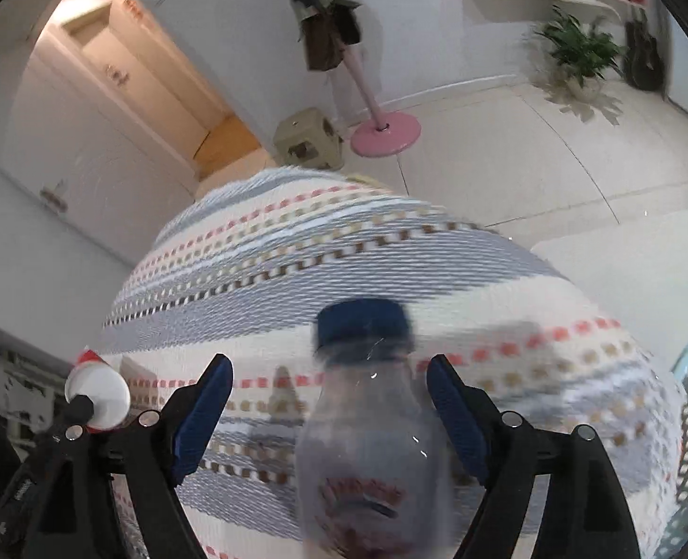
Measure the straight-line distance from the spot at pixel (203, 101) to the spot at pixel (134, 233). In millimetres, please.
~1860 mm.

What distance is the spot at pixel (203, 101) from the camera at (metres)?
~2.367 m.

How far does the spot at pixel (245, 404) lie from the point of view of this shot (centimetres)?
~16.3 cm.

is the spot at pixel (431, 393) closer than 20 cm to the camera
Yes.

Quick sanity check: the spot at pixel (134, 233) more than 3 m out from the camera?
No.

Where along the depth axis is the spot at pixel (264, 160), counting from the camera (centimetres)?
~174.4 cm.

